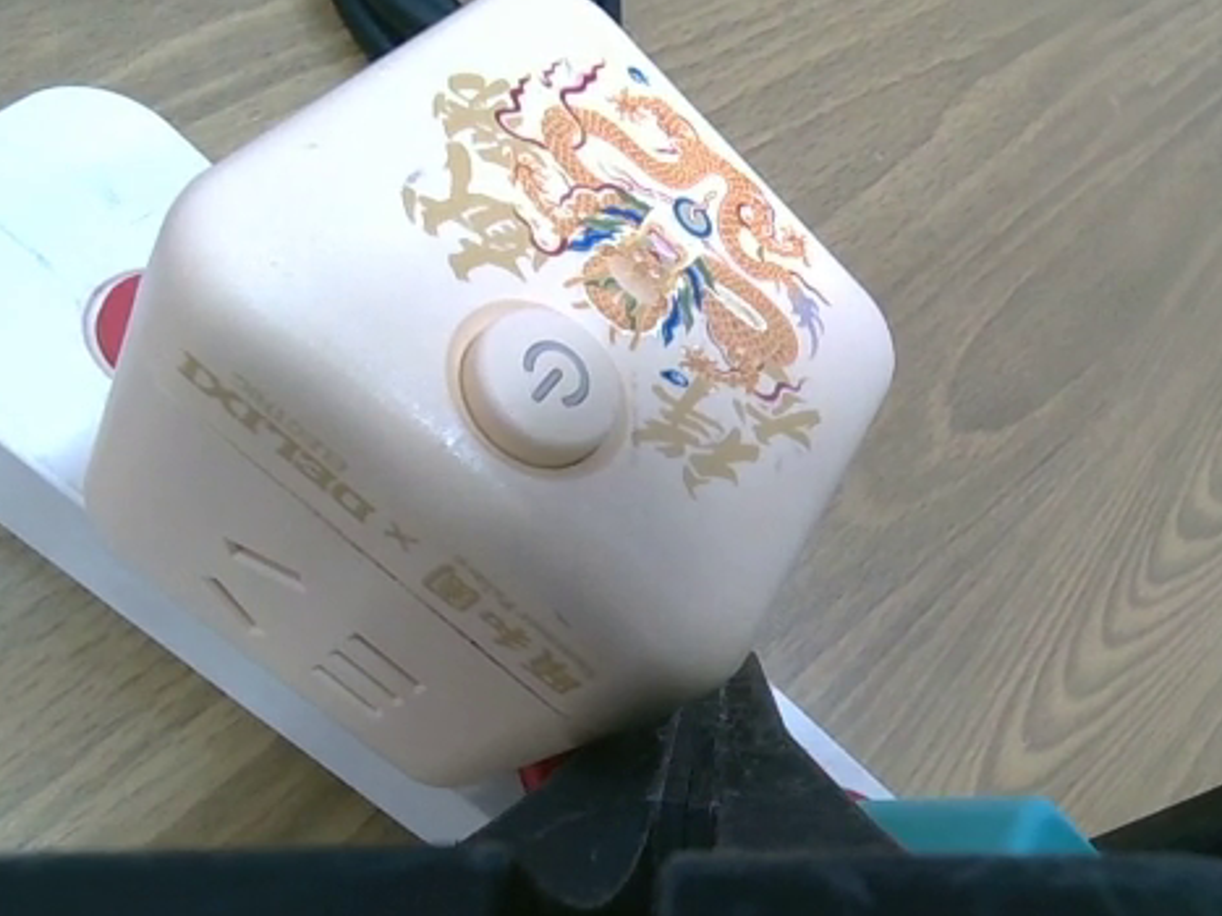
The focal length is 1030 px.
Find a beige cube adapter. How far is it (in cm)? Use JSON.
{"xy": [498, 393], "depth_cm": 7.5}
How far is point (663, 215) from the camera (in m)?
0.091
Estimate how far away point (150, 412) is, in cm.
8.1
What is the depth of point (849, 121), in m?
0.235
